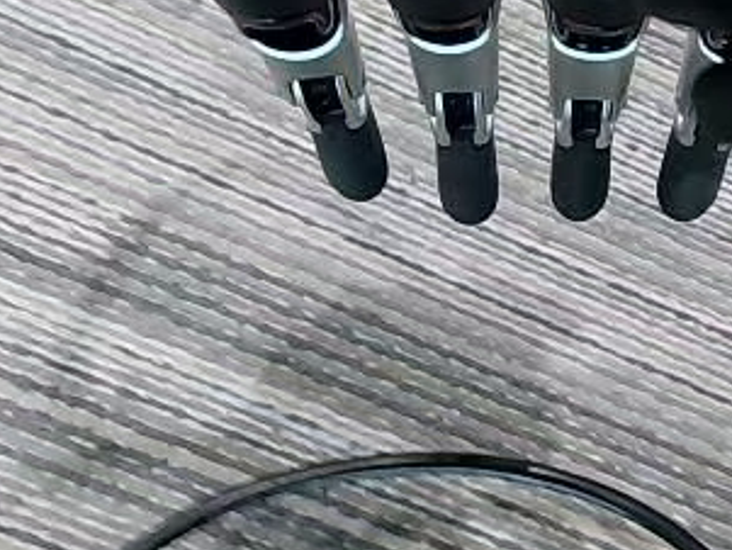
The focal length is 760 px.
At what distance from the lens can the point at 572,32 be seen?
139 mm

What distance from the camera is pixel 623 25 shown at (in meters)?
0.134

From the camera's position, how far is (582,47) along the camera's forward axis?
0.466 ft

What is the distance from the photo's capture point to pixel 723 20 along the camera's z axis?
2.39 inches

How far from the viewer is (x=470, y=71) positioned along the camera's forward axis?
0.151m

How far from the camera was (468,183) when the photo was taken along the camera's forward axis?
182mm

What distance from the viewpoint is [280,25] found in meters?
0.125
